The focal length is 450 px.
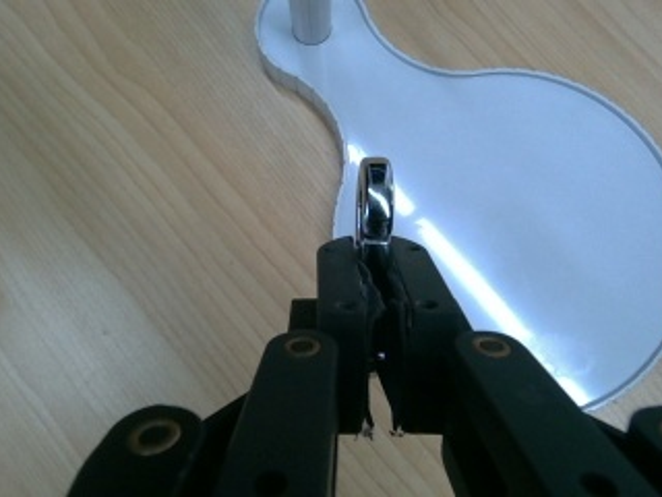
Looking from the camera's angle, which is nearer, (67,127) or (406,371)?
(406,371)

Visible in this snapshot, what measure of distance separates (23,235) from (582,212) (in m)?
0.281

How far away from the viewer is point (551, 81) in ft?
0.739

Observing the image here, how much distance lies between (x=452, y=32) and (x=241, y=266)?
16.8 cm

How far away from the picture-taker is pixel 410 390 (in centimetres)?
7.9

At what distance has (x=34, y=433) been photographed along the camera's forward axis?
21.9 cm

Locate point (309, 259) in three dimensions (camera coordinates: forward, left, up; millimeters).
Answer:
(227, 11, -6)

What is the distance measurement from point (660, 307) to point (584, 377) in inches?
1.95

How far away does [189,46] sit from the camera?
24.2 cm

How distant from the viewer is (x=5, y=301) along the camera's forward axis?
228mm

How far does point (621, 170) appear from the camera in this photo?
0.218 metres

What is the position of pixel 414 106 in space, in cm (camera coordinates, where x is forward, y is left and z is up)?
(22.5, -4.2, 7.1)

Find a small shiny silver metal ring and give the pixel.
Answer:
(373,203)

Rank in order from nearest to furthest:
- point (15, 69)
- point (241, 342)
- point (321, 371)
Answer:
point (321, 371)
point (241, 342)
point (15, 69)

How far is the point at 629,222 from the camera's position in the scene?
214mm

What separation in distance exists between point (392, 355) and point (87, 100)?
0.761 feet

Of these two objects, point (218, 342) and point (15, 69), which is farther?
point (15, 69)

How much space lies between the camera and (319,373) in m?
0.066
